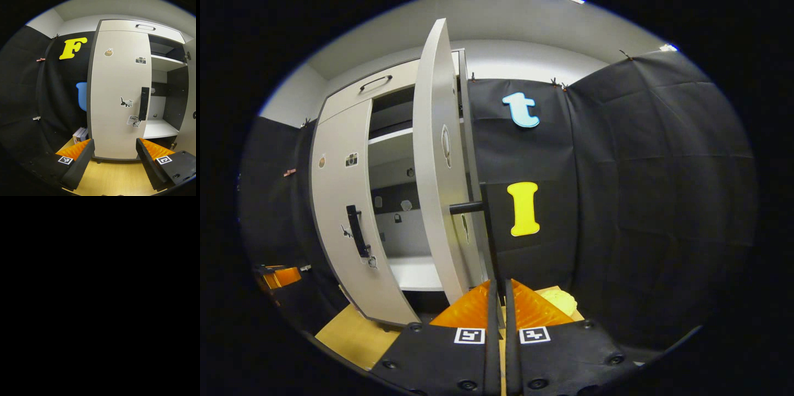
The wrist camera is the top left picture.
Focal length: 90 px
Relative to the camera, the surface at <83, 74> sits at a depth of 0.799m.
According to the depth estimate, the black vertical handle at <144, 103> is 0.293m from the camera.
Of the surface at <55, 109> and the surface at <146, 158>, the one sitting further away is the surface at <55, 109>.
